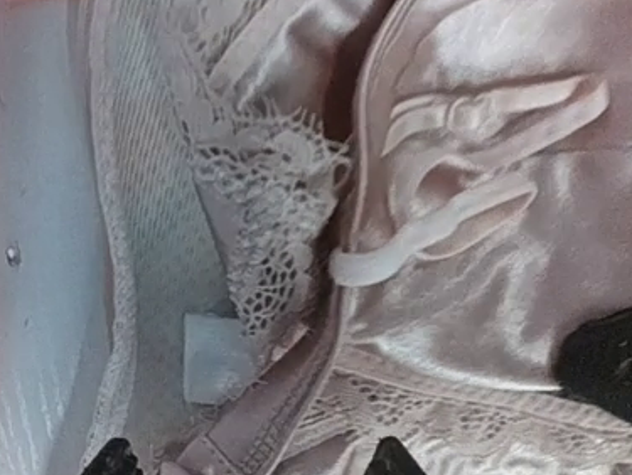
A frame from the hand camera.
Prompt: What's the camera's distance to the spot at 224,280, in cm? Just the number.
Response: 13.1

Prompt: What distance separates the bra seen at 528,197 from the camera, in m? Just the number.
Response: 0.140

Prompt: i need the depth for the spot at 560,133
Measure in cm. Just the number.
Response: 13.9

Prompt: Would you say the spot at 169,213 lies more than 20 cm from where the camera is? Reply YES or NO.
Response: NO

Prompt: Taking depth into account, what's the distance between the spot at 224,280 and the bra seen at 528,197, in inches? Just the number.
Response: 3.1

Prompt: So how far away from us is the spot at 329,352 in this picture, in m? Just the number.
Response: 0.132

